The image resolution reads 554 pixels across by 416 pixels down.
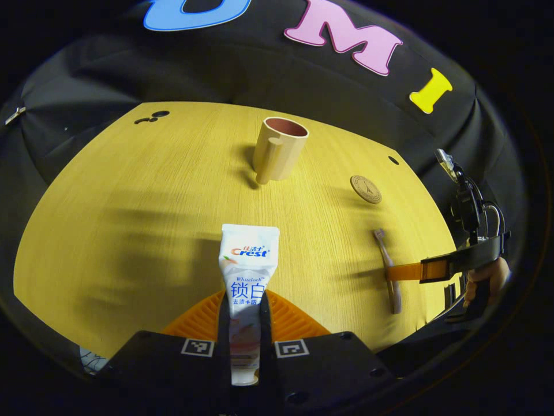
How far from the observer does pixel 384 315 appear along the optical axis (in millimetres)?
215

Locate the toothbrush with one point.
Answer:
[396, 299]

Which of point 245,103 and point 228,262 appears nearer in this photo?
point 228,262

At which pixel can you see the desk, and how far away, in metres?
(138, 219), 0.199 metres

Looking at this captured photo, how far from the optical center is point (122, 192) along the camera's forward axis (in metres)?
0.213

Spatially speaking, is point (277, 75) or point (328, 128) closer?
point (277, 75)

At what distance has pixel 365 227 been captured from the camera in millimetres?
319

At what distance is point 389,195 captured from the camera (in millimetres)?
425

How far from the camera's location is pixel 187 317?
0.085m

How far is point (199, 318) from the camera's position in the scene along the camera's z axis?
86 millimetres

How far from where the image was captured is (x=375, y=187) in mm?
420

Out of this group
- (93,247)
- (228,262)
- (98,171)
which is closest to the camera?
(228,262)

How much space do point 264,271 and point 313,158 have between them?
351 millimetres

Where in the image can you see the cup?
(283, 151)

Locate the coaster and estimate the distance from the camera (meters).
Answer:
[366, 189], 0.399 meters

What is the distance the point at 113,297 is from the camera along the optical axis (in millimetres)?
126

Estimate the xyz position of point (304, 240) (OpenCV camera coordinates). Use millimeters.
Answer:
(41, 53, 262)

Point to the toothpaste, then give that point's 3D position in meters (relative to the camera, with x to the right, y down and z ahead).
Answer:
[248, 271], at (-0.019, 0.052, 0.123)

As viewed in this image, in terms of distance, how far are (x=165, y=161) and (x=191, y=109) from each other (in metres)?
0.287

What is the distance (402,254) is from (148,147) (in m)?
0.578

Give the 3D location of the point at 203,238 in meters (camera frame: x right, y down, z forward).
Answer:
(-0.092, 0.044, 0.216)

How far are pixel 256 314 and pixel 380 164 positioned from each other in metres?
0.597
